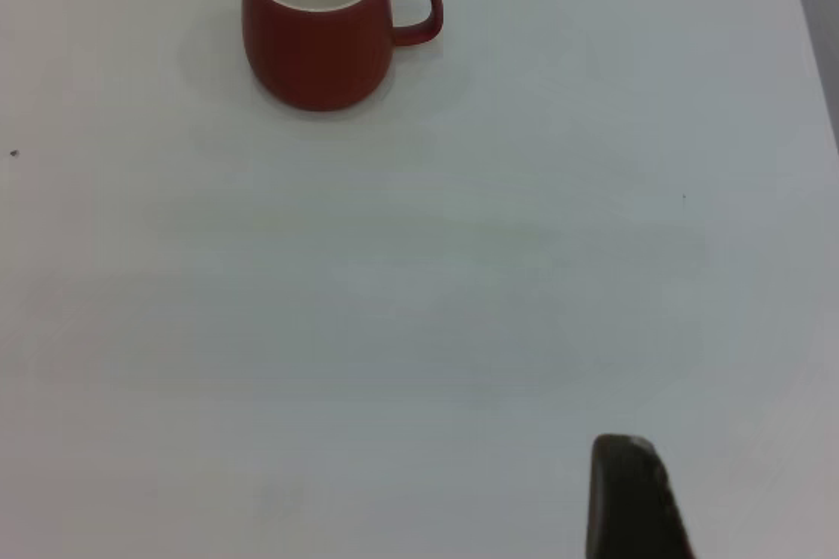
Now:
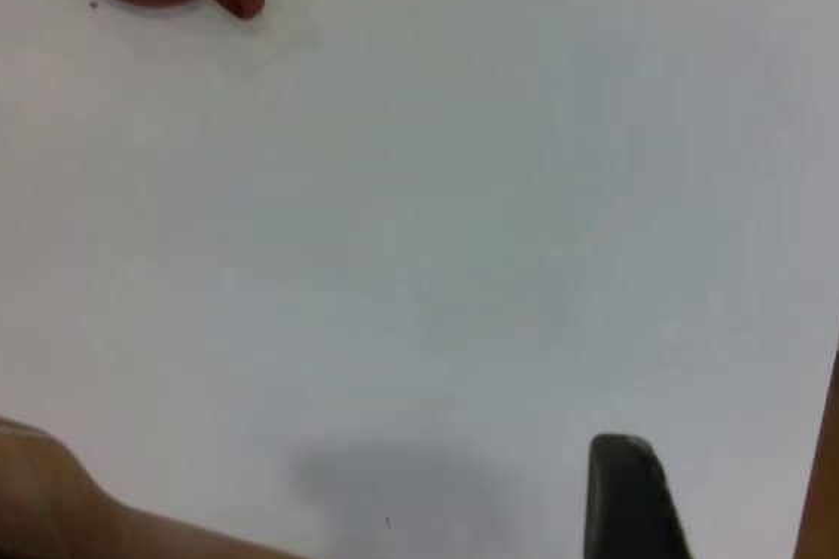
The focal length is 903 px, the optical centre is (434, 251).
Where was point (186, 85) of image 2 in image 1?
[115, 192]
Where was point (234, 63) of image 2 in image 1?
[159, 162]
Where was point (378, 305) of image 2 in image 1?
[363, 344]
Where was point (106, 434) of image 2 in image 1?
[93, 556]
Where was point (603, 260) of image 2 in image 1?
[584, 243]
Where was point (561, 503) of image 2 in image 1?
hidden
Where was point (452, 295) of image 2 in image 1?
[439, 314]
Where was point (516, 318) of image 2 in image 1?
[514, 319]
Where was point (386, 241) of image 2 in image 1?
[354, 281]
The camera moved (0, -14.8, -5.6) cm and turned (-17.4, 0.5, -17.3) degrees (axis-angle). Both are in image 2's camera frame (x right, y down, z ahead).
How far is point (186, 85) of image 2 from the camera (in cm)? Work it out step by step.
Match in image 1: (115, 192)
Lens distortion: small
With the camera's turn undone = (115, 192) rotated by (17.4, -0.5, 17.3) degrees = (157, -200)
Parallax in y = -200 - 85 = -285 px
Pixels from centre = -200 - 251 = -451 px
Depth = (focal length · move down - pixels from centre · move ahead) / parallax = (903 · (-14.8) - (-451) · (-5.6)) / (-285) = (-13364.4 - 2525.6) / (-285) = -15890 / (-285) = 55.8 cm
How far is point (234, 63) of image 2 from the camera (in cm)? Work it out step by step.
Match in image 1: (159, 162)
Lens distortion: small
With the camera's turn undone = (159, 162) rotated by (17.4, -0.5, 17.3) degrees = (210, -220)
Parallax in y = -220 - 63 = -283 px
Pixels from centre = -220 - 251 = -471 px
Depth = (focal length · move down - pixels from centre · move ahead) / parallax = (903 · (-14.8) - (-471) · (-5.6)) / (-283) = (-13364.4 - 2637.6) / (-283) = -16002 / (-283) = 56.5 cm
